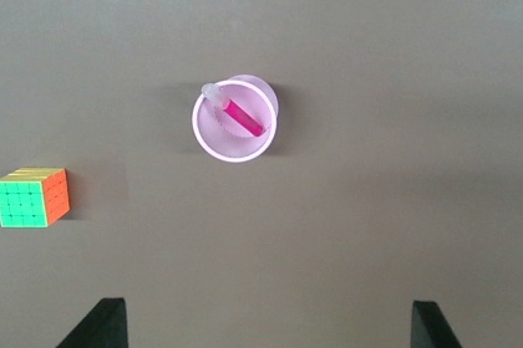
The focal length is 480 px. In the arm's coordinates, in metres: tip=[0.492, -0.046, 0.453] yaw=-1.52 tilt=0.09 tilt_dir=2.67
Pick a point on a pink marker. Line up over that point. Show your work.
Pink marker: at (212, 92)
Where the gripper would land: (308, 136)
Error right in the image ≈ -0.094 m
Error up in the image ≈ 0.064 m
Image right, in the arm's axes = (cos(yaw), sin(yaw)) = (cos(-1.52), sin(-1.52)) = (0.051, -0.999)
Image up, in the arm's axes = (-sin(yaw), cos(yaw)) = (0.999, 0.051)
Move = error right × image right + error up × image up = -0.094 × (0.051, -0.999) + 0.064 × (0.999, 0.051) = (0.059, 0.097) m
New position = tip + move = (0.492, -0.046) + (0.059, 0.097) = (0.551, 0.051) m
Distance to move = √(0.059² + 0.097²) = 0.114 m
Lined up before the move (within 0.02 m)? 0.114 ≥ 0.02, so no
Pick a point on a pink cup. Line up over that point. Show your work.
Pink cup: at (223, 137)
Where the gripper would land: (308, 136)
Error right in the image ≈ -0.101 m
Error up in the image ≈ 0.006 m
Image right, in the arm's axes = (cos(yaw), sin(yaw)) = (cos(-1.52), sin(-1.52)) = (0.051, -0.999)
Image up, in the arm's axes = (-sin(yaw), cos(yaw)) = (0.999, 0.051)
Move = error right × image right + error up × image up = -0.101 × (0.051, -0.999) + 0.006 × (0.999, 0.051) = (0.001, 0.101) m
New position = tip + move = (0.492, -0.046) + (0.001, 0.101) = (0.493, 0.055) m
Distance to move = √(0.001² + 0.101²) = 0.101 m
Lined up before the move (within 0.02 m)? 0.101 ≥ 0.02, so no
